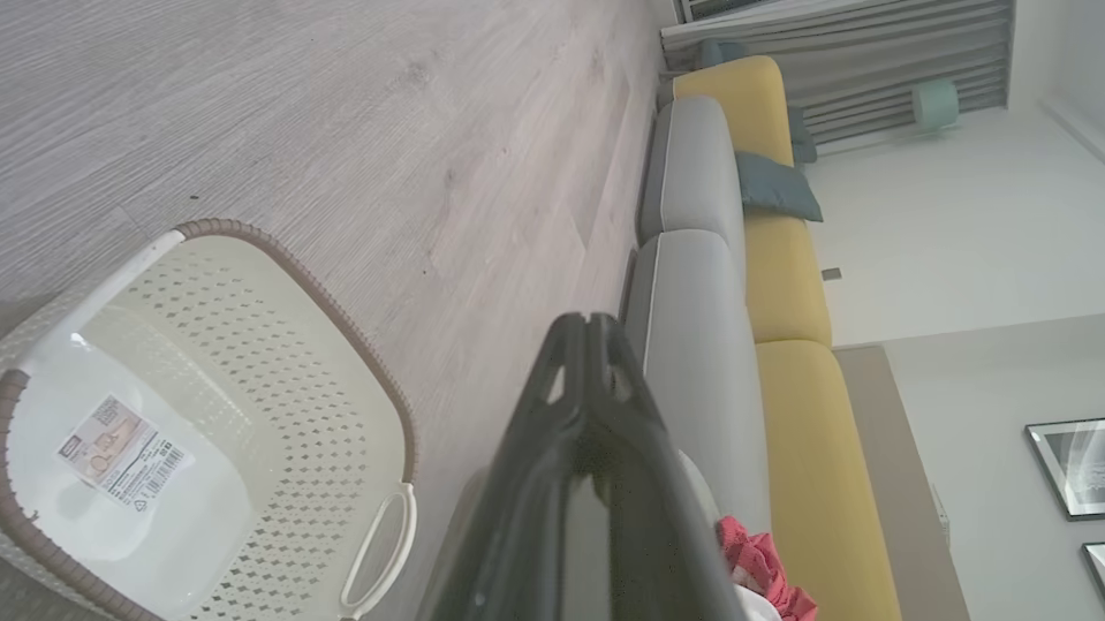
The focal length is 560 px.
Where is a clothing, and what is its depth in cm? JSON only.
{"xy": [761, 573], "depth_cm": 72.8}
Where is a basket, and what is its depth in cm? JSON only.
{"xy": [265, 361], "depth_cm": 49.2}
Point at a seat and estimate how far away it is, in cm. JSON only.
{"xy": [691, 348], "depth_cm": 155.5}
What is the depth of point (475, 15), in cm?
118.9
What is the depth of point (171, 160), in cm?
51.2
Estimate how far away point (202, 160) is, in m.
0.542
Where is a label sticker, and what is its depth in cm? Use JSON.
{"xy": [119, 452], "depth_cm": 41.8}
